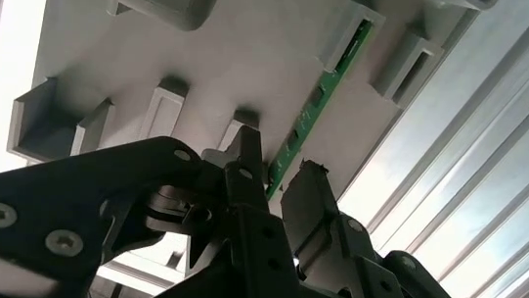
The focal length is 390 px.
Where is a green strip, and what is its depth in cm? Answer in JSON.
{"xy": [329, 81], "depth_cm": 21.2}
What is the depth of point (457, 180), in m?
0.267
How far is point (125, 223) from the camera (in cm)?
10.1
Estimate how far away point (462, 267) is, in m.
0.307
